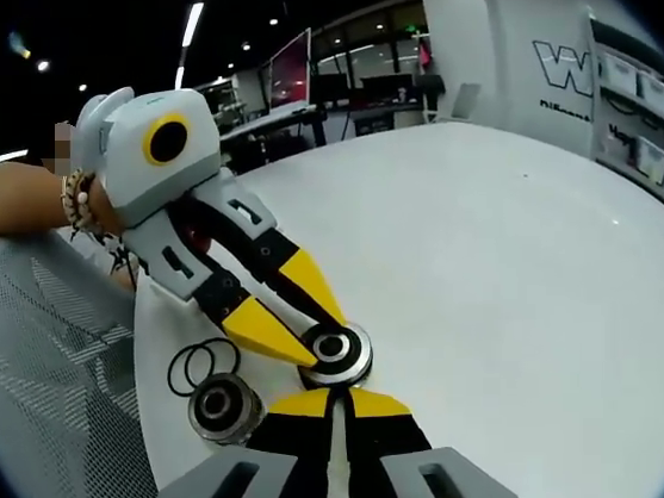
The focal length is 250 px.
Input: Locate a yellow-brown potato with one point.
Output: no yellow-brown potato in view
